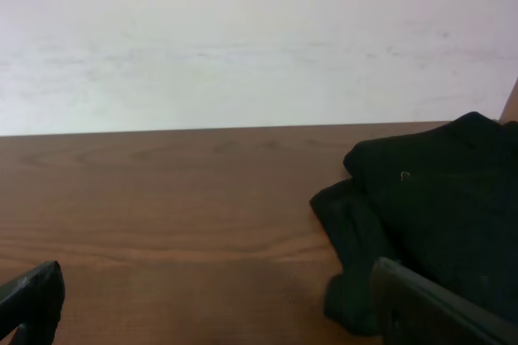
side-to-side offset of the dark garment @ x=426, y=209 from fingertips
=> My estimate is 196 millimetres to the right.
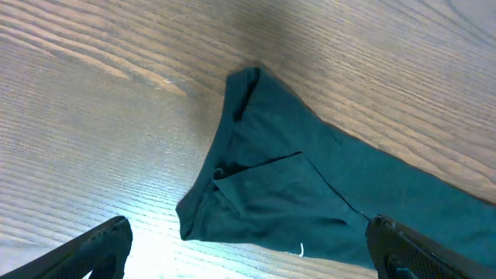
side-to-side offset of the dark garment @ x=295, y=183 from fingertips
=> My estimate is 53 millimetres to the right.
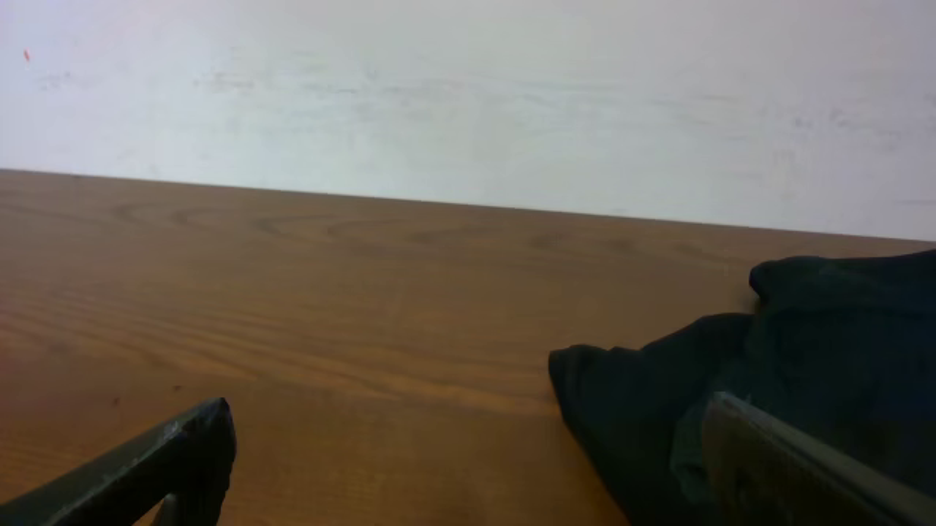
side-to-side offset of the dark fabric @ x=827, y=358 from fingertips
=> My estimate is 230 millimetres to the right.
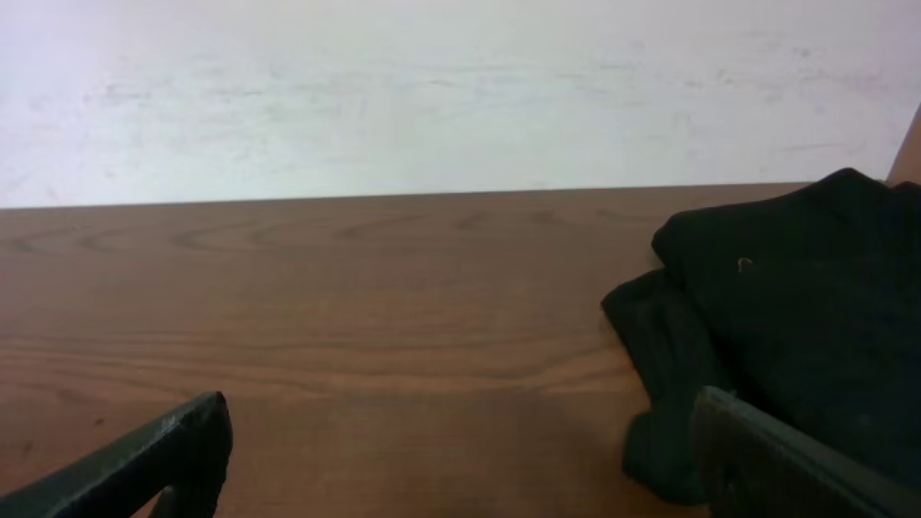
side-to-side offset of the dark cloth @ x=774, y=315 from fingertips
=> My estimate is 196 millimetres to the right.
